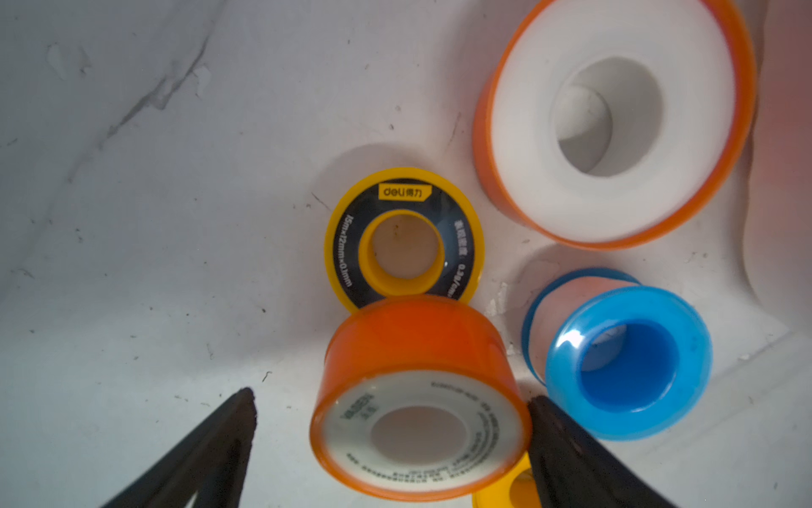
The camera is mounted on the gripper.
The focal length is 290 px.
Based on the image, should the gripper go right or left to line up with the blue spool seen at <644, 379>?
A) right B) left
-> A
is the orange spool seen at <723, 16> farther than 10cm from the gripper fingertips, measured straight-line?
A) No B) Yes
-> B
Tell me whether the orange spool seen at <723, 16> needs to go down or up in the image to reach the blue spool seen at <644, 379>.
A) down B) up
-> A
